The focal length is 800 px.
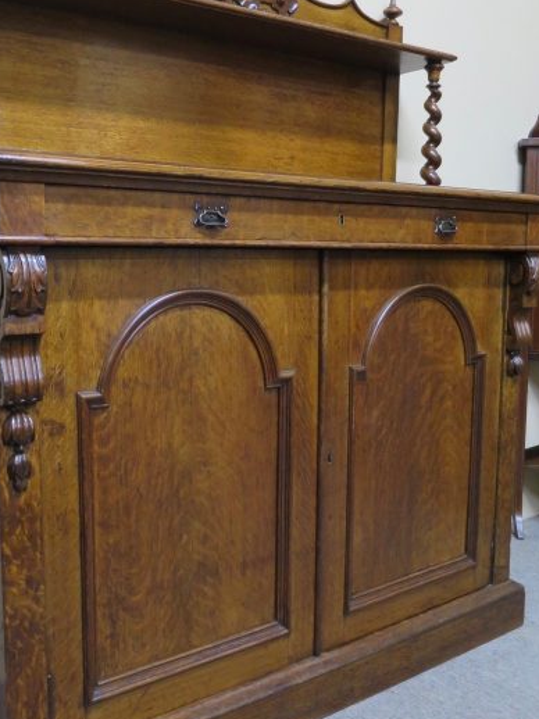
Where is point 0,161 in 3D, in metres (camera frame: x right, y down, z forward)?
(-0.39, -0.29, 1.14)

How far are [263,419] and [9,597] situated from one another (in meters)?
0.58

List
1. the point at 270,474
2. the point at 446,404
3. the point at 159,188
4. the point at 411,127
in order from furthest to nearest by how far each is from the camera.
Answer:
the point at 411,127
the point at 446,404
the point at 270,474
the point at 159,188

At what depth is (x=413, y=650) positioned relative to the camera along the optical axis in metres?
1.89

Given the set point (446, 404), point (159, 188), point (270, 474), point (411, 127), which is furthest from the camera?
point (411, 127)

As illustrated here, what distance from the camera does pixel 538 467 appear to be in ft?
9.52

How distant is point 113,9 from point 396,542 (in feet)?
4.40

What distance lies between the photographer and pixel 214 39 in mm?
1928

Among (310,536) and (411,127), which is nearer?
(310,536)

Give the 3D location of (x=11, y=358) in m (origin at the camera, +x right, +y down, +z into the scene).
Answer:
(-0.40, 0.00, 1.22)

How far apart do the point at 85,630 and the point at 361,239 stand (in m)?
0.92

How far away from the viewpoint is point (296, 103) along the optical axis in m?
2.09

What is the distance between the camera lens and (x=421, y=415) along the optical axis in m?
1.89

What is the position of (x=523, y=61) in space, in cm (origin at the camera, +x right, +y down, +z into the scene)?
(86, -101, 278)

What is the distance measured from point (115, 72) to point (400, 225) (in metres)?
0.72

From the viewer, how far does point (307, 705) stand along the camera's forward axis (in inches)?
66.5

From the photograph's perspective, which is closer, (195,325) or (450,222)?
(195,325)

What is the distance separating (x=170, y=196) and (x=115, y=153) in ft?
1.66

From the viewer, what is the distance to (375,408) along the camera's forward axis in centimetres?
179

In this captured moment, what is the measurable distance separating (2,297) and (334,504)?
853 millimetres

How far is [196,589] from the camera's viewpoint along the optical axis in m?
1.52

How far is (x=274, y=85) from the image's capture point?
6.71 feet

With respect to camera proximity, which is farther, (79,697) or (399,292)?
(399,292)
